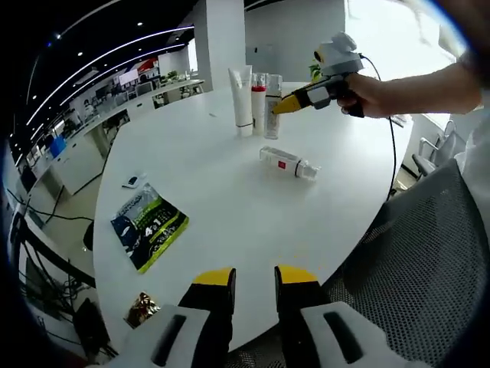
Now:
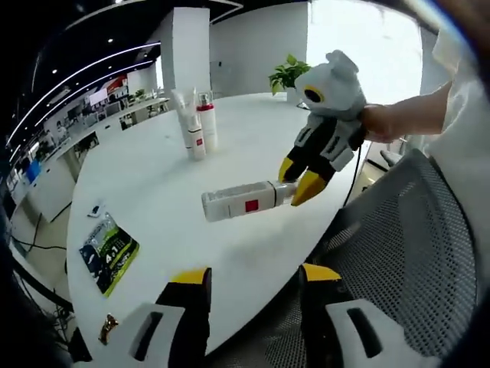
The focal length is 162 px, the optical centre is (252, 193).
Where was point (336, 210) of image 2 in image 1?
[381, 204]
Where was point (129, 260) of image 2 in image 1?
[175, 234]
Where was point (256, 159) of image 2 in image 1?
[308, 145]
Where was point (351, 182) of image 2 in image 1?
[391, 178]
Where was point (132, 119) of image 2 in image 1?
[163, 99]
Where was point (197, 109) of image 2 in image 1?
[252, 89]
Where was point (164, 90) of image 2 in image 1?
[197, 73]
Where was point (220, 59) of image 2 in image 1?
[256, 45]
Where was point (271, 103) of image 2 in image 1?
hidden
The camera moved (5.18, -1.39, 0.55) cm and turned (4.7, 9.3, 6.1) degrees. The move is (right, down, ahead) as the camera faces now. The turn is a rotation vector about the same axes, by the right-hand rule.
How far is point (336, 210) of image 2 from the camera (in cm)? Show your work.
In image 1: (381, 204)
Lens distortion: too large to triangulate
Depth by eye ≈ 26.2 cm
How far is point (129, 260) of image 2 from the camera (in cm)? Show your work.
In image 1: (175, 234)
Lens distortion: too large to triangulate
Depth by eye ≈ 18.1 cm
